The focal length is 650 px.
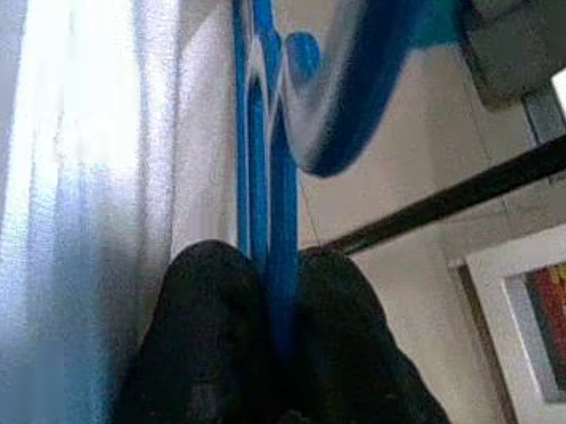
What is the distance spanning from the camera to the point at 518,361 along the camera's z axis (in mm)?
1238

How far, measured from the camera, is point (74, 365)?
7.4 cm

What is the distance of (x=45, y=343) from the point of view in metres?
0.077

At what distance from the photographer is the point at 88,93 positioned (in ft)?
0.298

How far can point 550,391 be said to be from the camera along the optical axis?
1.241 meters

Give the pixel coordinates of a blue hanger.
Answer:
[255, 144]

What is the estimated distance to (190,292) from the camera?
7.4 centimetres

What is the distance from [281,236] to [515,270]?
48.02 inches

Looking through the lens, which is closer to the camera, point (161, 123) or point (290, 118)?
point (290, 118)

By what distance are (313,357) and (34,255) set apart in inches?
1.52

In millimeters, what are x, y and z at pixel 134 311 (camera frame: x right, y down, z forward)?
(-18, 12, 78)

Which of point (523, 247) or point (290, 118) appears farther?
point (523, 247)

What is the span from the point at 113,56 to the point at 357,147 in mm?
50

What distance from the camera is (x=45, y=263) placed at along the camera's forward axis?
3.16 inches

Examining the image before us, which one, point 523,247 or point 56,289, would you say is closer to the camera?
point 56,289

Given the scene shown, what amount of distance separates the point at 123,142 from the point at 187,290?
1.05 inches

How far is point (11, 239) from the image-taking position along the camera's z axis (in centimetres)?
8.2

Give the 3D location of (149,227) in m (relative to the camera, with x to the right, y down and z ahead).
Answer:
(-0.018, 0.002, 0.085)
